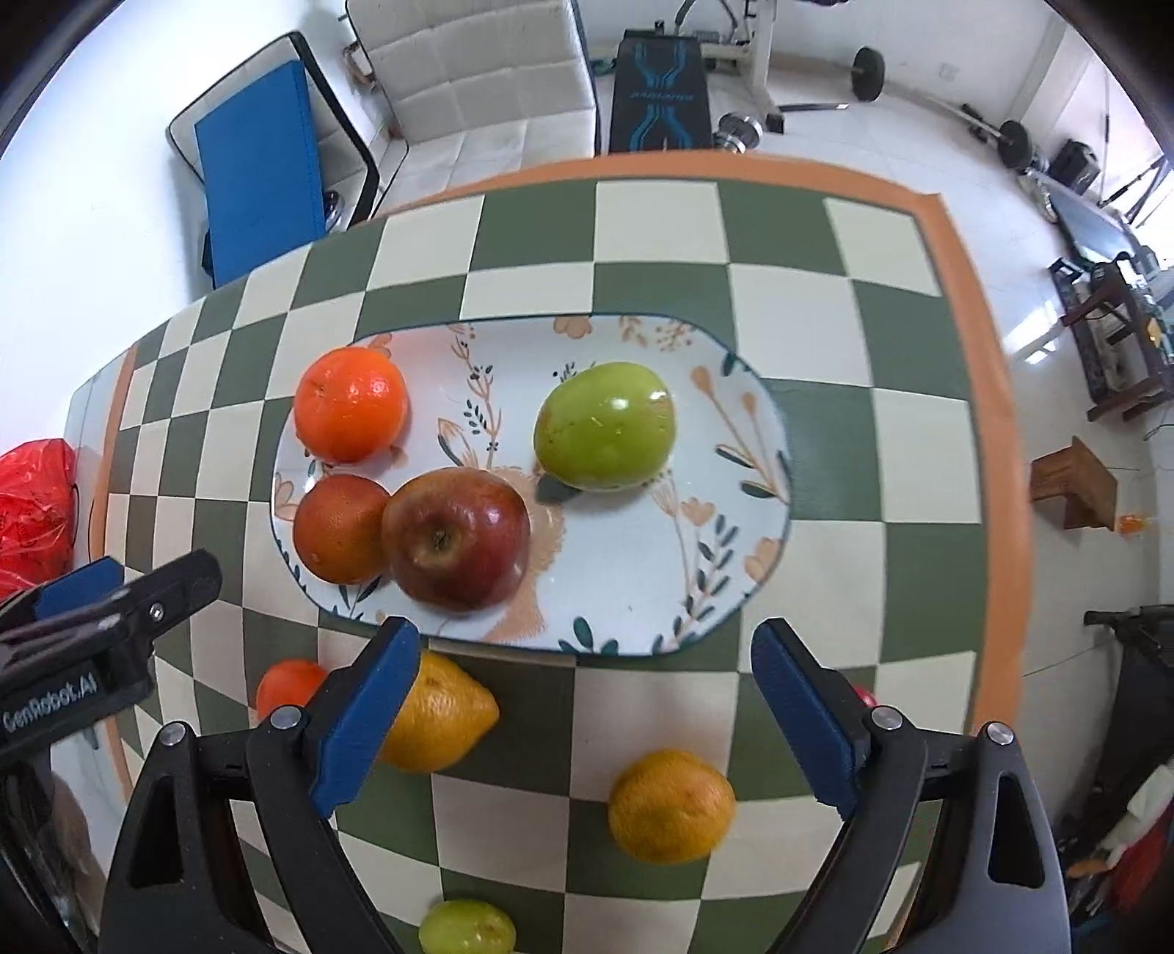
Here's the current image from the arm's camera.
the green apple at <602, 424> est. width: 5.8 centimetres
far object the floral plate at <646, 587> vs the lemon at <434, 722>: The floral plate
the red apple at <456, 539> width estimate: 6.2 centimetres
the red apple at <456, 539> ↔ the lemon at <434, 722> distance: 8.3 centimetres
